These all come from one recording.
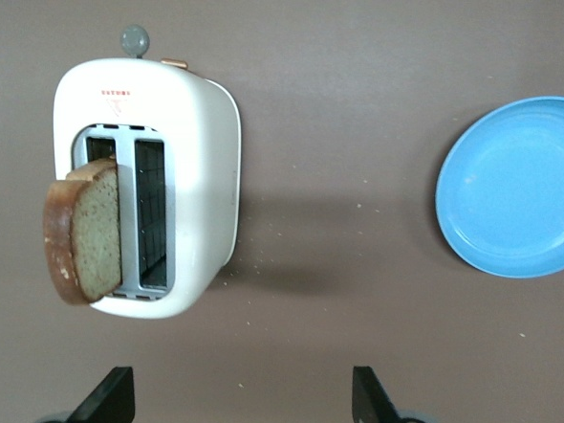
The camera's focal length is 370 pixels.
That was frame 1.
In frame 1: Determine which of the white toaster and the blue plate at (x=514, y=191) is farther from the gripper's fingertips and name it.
blue plate

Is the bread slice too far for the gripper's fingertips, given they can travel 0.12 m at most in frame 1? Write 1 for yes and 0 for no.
1

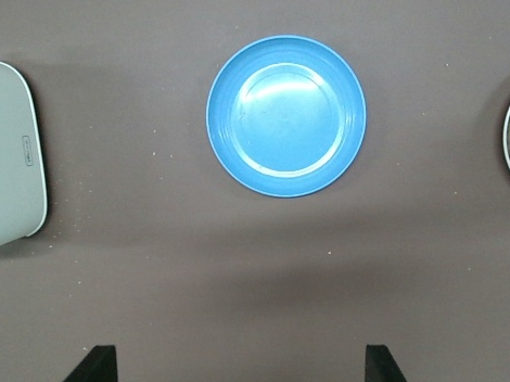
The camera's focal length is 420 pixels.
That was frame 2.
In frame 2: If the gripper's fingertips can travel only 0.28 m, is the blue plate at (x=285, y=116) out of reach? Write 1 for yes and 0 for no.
1

